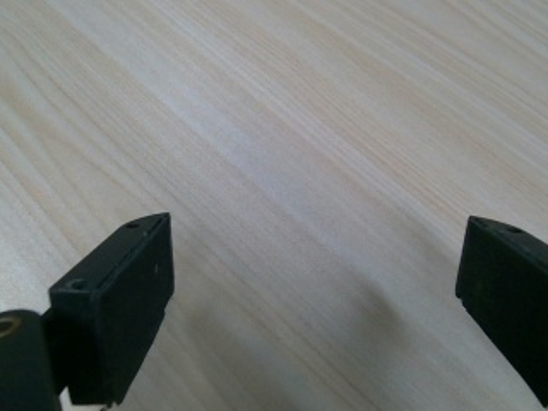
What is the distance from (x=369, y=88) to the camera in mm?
156

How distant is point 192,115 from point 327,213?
62mm

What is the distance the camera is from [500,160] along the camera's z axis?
15.0 cm

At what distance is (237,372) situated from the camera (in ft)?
0.355

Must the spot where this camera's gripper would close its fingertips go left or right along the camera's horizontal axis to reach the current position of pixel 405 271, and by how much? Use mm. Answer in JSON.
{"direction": "right", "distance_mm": 34}

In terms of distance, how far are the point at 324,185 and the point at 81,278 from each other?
91 mm

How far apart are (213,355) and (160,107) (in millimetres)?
90

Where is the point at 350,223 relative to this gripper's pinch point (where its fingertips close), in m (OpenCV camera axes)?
(0.017, 0.000, 0.018)

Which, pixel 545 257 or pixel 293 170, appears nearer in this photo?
pixel 545 257

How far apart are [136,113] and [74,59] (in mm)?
36

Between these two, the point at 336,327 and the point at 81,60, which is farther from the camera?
the point at 81,60

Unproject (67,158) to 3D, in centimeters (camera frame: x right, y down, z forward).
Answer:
(-7.1, -1.6, 12.8)

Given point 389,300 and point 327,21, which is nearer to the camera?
point 389,300

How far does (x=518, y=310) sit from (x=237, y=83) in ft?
0.398

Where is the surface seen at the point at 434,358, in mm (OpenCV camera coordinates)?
(50, 48, 116)

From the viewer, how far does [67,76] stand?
14.1 cm

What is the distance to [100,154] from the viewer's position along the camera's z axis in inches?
5.12

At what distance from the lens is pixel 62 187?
0.407ft

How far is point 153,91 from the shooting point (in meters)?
0.143

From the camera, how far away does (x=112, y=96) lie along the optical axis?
14.0 cm

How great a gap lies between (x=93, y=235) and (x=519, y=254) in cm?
11.6

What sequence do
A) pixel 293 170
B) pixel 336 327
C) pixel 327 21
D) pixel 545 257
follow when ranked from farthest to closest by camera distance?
pixel 327 21
pixel 293 170
pixel 336 327
pixel 545 257

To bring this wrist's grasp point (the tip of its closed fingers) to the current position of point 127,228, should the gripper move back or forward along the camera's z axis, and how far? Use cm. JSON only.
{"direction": "back", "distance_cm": 3.3}

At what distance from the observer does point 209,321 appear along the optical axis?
11.3 cm

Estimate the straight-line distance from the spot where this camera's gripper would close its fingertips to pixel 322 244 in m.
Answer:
0.017

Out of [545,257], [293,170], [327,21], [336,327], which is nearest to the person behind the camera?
[545,257]

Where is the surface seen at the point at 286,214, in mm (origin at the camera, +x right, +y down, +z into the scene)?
(5, 3, 129)
